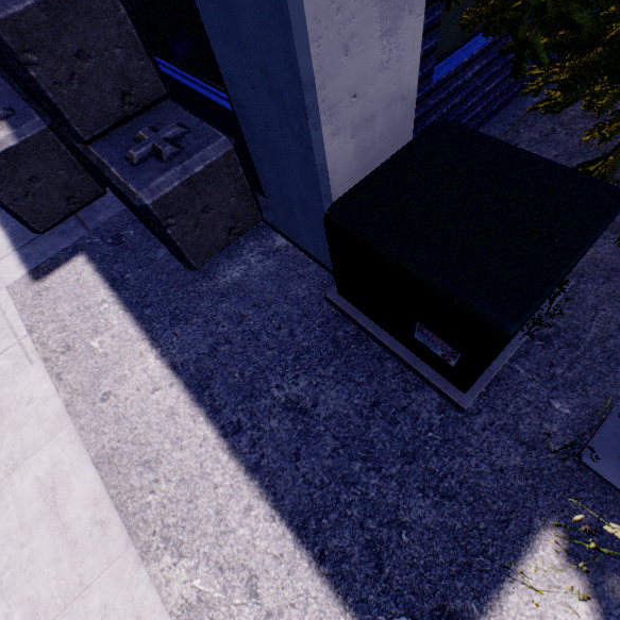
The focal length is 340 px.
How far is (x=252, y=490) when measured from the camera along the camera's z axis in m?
2.53

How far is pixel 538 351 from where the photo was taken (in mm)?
2662

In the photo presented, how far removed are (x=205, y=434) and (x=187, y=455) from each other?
0.66 ft

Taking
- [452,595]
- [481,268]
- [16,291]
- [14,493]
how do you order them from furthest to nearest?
[16,291], [14,493], [452,595], [481,268]

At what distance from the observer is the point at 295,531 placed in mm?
2351

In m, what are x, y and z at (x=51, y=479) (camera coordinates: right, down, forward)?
(-2.18, 1.43, 2.95)

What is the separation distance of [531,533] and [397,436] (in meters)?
0.99

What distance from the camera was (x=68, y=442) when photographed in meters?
3.08

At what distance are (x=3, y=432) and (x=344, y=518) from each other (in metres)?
3.22

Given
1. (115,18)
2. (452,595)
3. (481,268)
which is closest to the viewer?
(481,268)

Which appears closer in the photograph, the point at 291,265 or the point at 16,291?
the point at 291,265

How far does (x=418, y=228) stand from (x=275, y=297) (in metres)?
1.68

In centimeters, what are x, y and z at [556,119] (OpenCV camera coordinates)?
(292, -225, 395)

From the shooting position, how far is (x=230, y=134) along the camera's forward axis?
138 inches

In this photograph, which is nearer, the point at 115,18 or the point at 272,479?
the point at 272,479

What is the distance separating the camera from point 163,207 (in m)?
2.84

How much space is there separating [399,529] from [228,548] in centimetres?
119

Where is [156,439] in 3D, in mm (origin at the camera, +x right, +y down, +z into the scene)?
(-1262, 1076, 2851)

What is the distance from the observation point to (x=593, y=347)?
260cm

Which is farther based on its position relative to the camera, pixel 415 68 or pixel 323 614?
pixel 415 68

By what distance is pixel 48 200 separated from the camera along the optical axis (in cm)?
403

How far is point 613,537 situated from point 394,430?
1.44 meters

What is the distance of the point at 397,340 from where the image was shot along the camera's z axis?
9.12 feet
